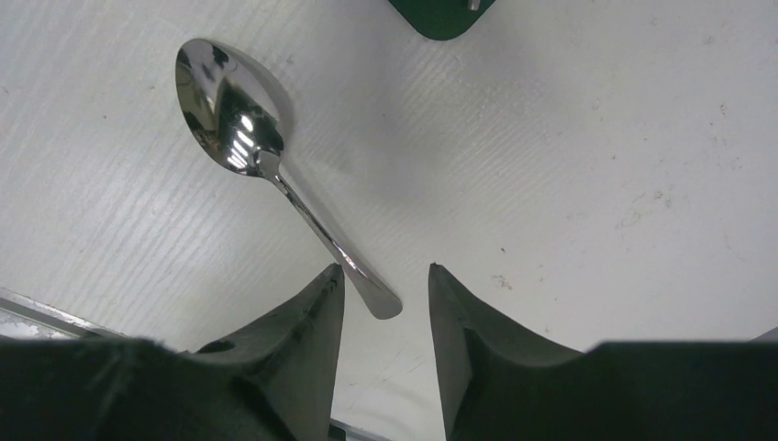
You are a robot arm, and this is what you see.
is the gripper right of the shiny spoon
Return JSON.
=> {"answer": true}
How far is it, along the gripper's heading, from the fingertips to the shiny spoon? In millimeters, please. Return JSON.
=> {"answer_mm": 56}
